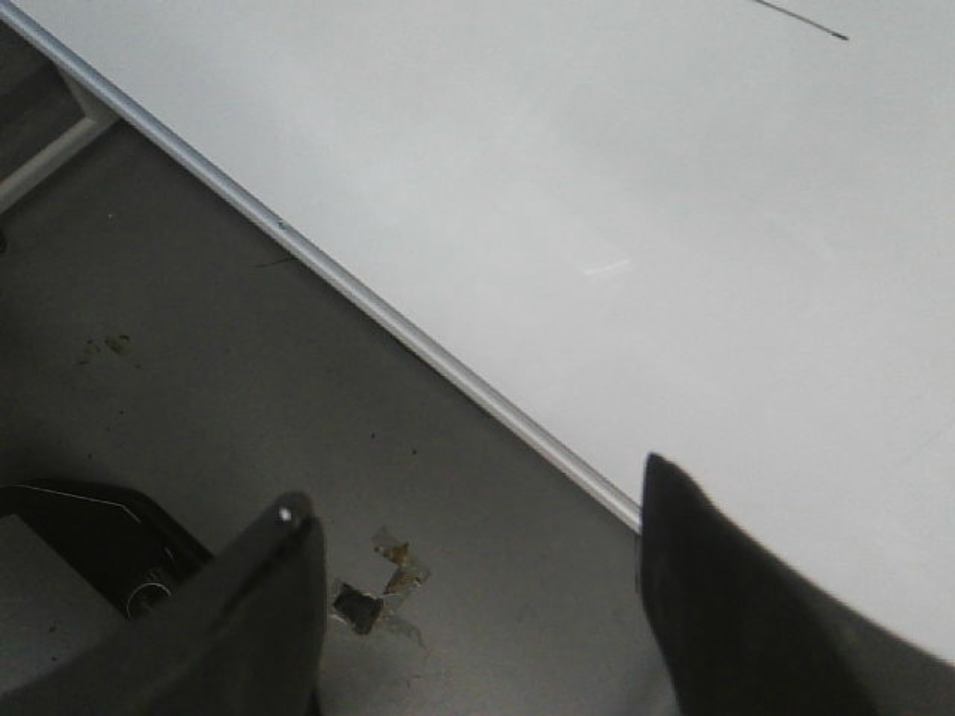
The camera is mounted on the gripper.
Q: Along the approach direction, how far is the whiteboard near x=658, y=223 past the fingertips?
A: ~0.256 m
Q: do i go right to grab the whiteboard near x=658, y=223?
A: yes
